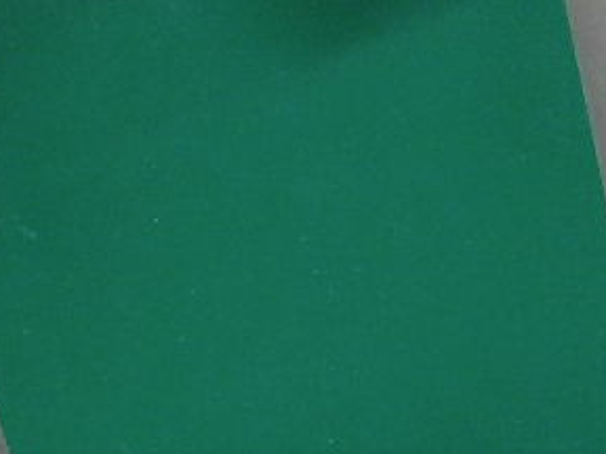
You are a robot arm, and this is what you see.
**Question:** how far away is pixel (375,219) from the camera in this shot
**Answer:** 22.1 cm

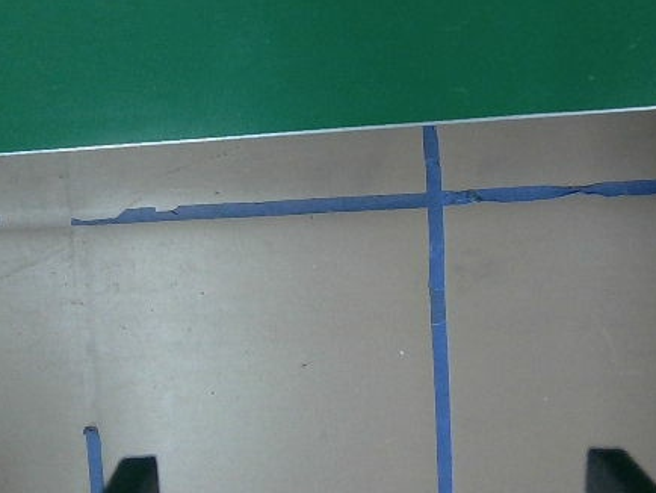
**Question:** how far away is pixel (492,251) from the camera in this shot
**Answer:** 46.7 cm

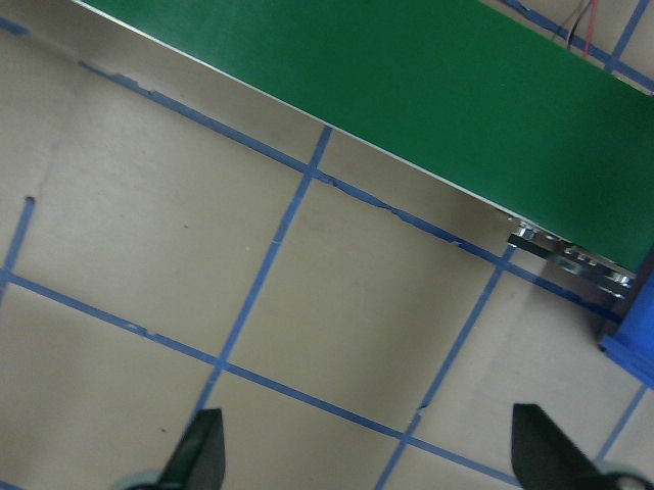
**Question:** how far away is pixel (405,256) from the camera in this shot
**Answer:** 51.8 cm

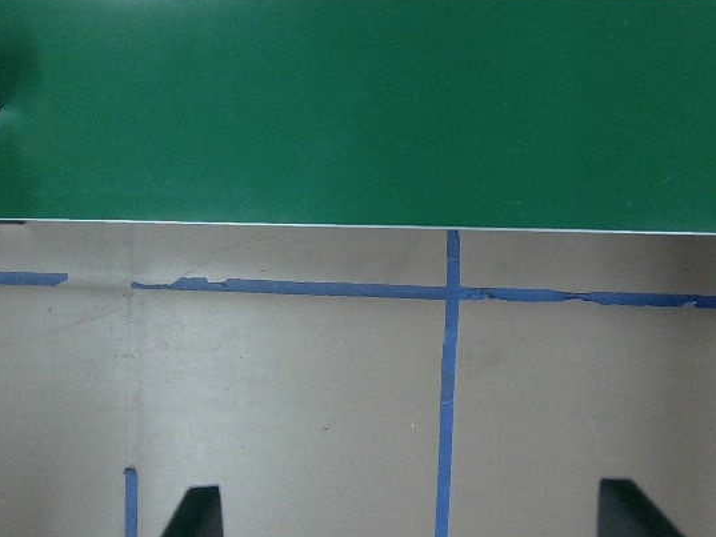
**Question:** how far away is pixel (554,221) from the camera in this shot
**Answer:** 38.9 cm

